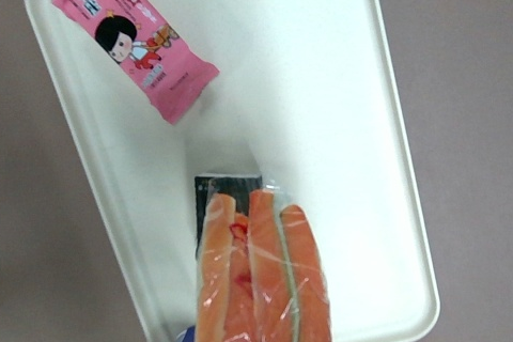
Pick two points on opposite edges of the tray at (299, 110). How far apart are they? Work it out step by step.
Actual span ≈ 27.2 cm
Edge pixels: (91, 185), (402, 120)
Apparent span = √((402 − 91)² + (185 − 120)²) = 318 px
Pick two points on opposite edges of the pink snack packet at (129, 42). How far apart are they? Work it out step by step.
Actual span ≈ 4.7 cm
Edge pixels: (113, 59), (159, 14)
Apparent span = √((159 − 113)² + (59 − 14)²) = 64 px
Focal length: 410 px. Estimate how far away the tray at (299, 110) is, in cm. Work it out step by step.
Distance from the camera = focal length × actual span / apparent span = 410 × 27.2 / 318 = 35.1 cm
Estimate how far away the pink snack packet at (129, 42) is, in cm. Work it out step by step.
Distance from the camera = focal length × actual span / apparent span = 410 × 4.7 / 64 = 30.1 cm
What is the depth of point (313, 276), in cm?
12.9
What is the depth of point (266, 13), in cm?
32.5
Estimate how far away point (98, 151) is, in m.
0.356
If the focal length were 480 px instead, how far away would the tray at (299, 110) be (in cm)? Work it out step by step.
Distance from the camera = focal length × actual span / apparent span = 480 × 27.2 / 318 = 41.1 cm
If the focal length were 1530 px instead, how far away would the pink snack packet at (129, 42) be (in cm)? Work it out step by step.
Distance from the camera = focal length × actual span / apparent span = 1530 × 4.7 / 64 = 112.4 cm
